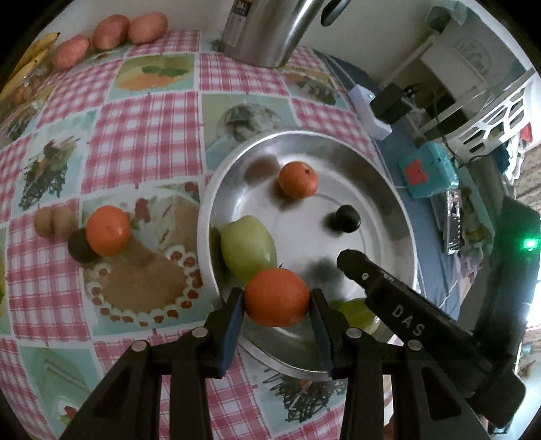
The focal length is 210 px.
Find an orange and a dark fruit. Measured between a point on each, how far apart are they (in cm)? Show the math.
Orange: pixel (108, 226), depth ≈ 10.7 cm
Dark fruit: pixel (346, 219), depth ≈ 19.0 cm
Difference across the image ≈ 18.2 cm
Depth difference = 19.0 − 10.7 = 8.3 cm
Straight-line distance = √(difference across the image² + depth difference²) = √(18.2² + 8.3²) = 20.0 cm
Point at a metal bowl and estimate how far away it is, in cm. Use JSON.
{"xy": [243, 187], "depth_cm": 17.2}
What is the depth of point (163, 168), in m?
0.157
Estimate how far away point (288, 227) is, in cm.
18.8
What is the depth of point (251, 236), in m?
0.135
